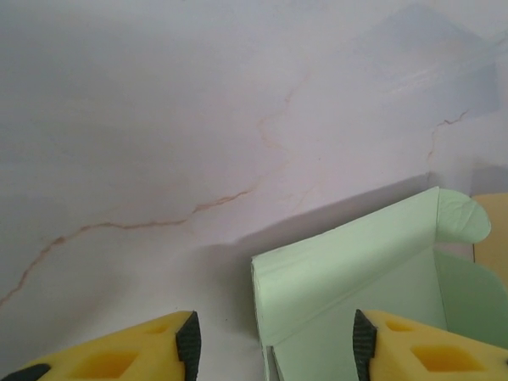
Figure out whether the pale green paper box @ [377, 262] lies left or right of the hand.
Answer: Right.
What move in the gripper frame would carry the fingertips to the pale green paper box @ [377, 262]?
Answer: 5.7 centimeters to the right, 3.8 centimeters down, 8.4 centimeters forward.
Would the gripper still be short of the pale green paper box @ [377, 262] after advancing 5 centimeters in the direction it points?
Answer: Yes.
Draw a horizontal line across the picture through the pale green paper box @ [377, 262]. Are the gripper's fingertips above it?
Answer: No.
